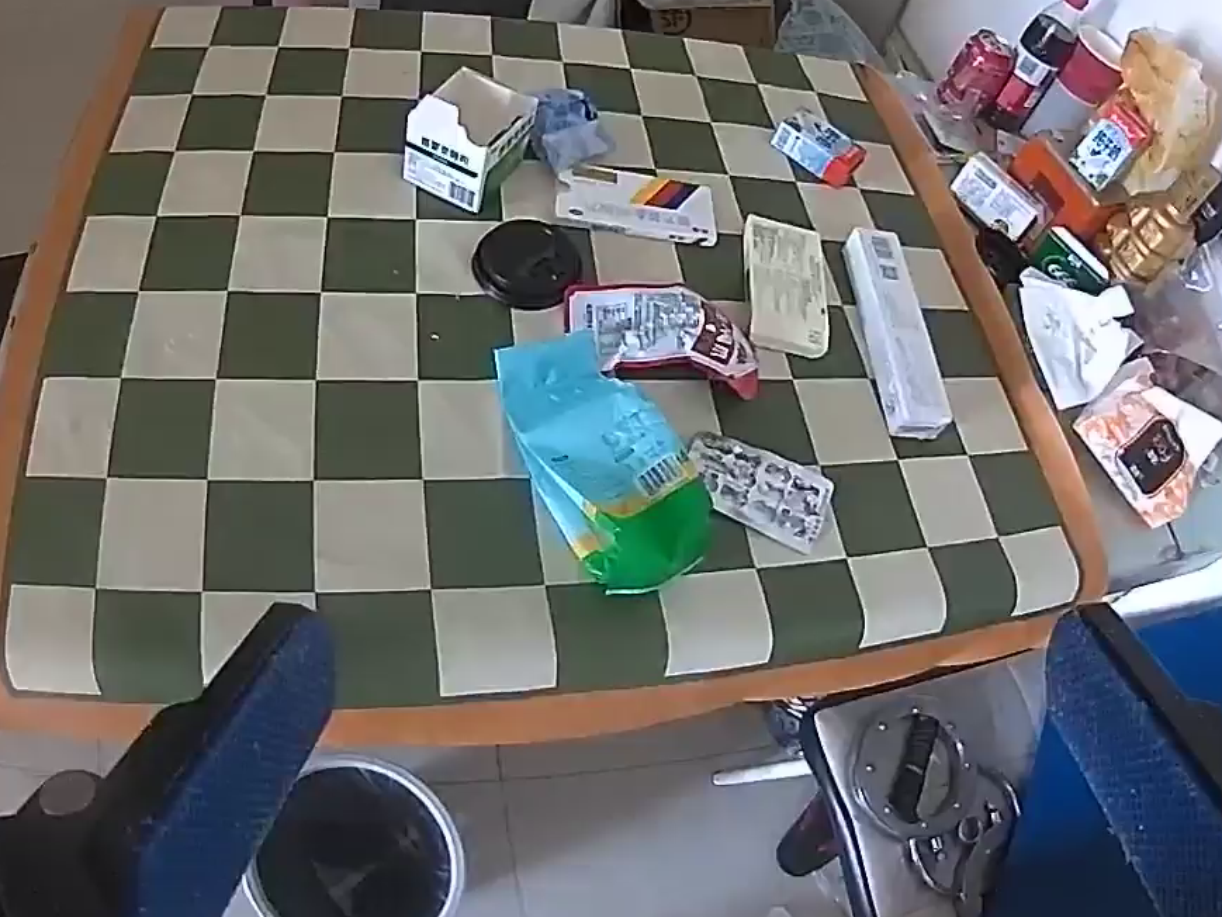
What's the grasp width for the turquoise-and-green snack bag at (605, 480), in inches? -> 4.3 in wide.
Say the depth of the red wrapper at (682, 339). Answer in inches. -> About 26.8 in.
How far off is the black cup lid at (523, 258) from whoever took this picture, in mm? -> I'd say 692 mm.
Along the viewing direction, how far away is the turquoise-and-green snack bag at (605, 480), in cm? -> Depth: 58.0 cm.
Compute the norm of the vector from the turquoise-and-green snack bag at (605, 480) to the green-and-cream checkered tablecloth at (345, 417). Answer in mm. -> Best guess: 190 mm.
